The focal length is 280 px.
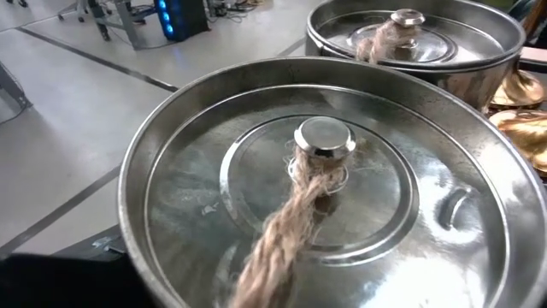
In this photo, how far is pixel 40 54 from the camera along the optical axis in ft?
9.35

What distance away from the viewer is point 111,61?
2.65 m

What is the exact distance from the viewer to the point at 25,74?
2.54 meters

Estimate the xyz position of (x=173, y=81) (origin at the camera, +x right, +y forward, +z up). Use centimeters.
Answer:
(-84.6, 230.4, 62.2)

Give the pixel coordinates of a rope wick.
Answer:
(295, 210)

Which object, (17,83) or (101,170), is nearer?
(101,170)

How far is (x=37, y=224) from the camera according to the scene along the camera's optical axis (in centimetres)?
134.4

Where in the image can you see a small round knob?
(325, 139)

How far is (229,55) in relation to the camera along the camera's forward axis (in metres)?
2.60

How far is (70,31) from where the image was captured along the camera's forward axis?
3.31m

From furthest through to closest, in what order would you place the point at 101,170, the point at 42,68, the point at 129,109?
the point at 42,68
the point at 129,109
the point at 101,170

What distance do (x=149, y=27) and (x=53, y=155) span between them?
203.4cm

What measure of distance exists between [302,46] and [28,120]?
7.539 feet

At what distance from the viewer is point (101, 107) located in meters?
2.08

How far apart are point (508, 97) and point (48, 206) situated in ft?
6.02

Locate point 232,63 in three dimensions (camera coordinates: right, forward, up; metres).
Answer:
(-0.380, 2.479, 0.829)

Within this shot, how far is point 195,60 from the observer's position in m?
2.56

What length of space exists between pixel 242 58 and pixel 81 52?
1758mm

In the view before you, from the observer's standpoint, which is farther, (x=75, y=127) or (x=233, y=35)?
(x=233, y=35)
